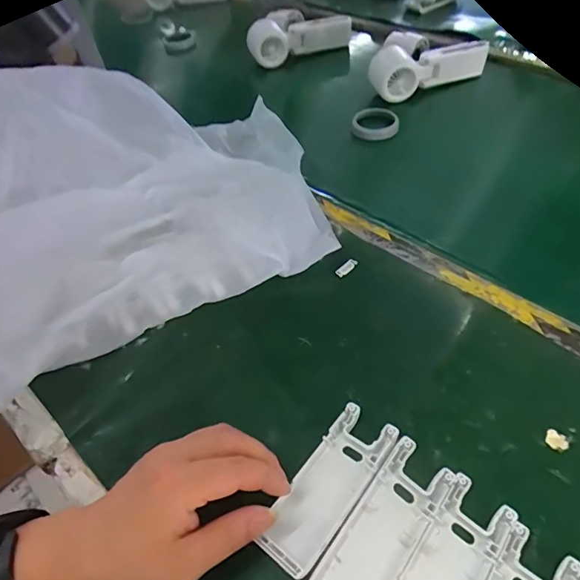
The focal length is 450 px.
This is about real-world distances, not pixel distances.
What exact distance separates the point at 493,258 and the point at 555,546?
3.098 ft

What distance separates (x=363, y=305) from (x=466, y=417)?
4.75 inches

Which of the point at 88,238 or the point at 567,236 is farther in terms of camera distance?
the point at 567,236

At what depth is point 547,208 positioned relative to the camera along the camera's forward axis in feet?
3.405

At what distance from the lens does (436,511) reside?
27.0 cm

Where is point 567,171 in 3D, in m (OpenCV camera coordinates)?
(0.607, -0.260, 0.989)

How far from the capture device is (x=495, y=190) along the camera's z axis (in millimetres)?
1022

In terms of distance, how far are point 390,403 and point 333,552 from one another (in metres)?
0.103

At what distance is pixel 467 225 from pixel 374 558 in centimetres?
94.6

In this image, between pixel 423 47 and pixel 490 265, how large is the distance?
0.645 meters

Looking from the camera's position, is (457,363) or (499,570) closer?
(499,570)

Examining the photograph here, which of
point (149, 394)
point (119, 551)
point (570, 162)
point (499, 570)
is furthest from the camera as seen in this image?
point (570, 162)

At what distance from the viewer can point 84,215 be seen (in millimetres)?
394

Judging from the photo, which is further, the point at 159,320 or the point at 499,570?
the point at 159,320

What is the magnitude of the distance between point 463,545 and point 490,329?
0.530 feet

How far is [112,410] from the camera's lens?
33.3cm

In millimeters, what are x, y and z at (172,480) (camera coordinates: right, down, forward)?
(-63, 103, 242)

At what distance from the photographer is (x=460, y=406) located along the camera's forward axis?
0.315m

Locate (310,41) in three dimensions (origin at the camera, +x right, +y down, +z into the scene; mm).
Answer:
(33, -402, 728)

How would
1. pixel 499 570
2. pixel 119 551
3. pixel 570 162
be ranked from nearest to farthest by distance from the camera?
pixel 119 551 < pixel 499 570 < pixel 570 162

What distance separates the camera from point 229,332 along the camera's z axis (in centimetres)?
37.2

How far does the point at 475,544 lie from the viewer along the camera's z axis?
26.5 centimetres

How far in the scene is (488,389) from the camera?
0.323 m
